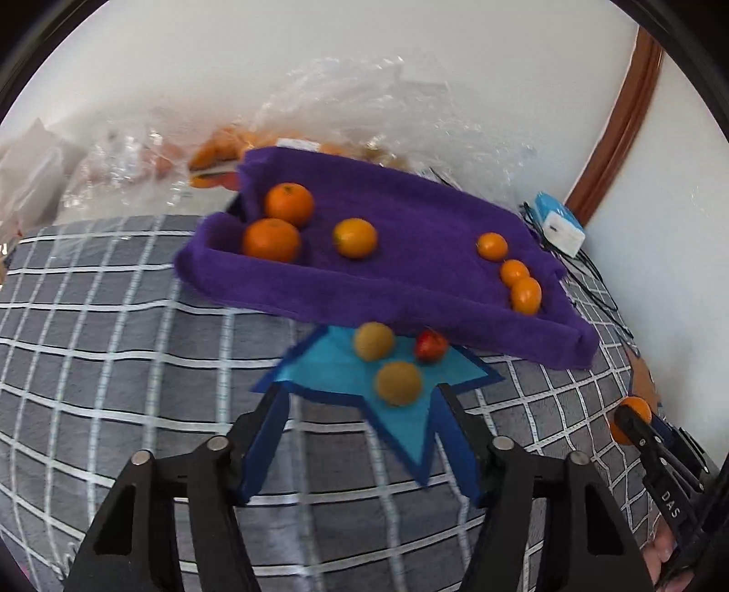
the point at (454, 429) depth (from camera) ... 8.5 centimeters.
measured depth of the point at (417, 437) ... 15.2 centimeters.
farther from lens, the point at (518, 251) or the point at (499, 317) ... The point at (518, 251).
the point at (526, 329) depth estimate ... 19.3 centimeters.
